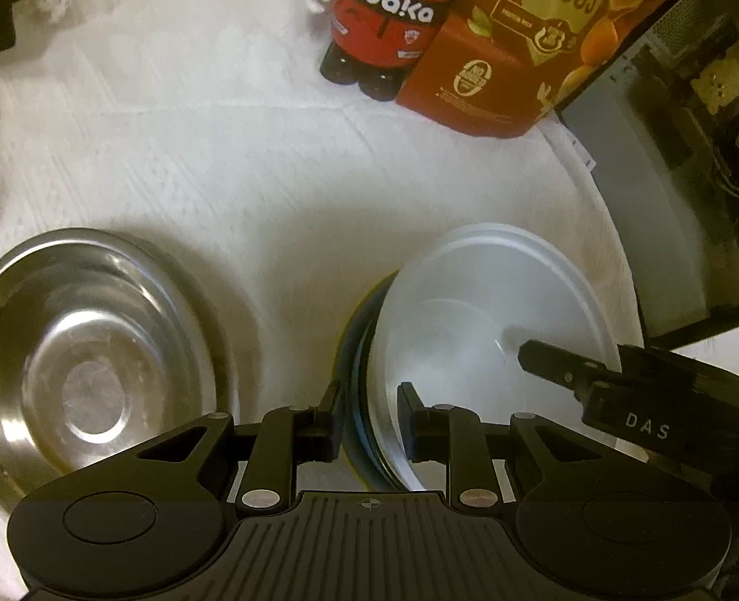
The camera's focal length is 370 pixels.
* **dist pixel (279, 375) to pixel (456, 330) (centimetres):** 11.7
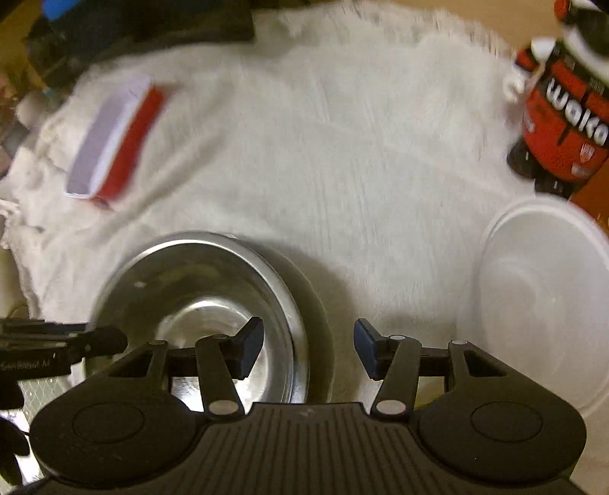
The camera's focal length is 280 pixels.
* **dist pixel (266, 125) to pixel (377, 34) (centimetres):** 17.5
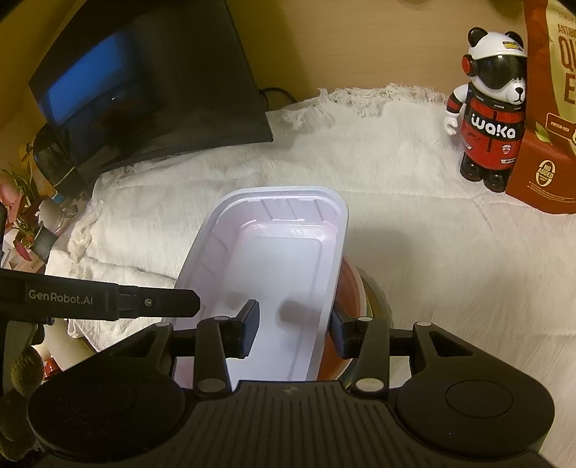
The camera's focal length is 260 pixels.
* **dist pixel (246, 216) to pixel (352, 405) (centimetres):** 17.2
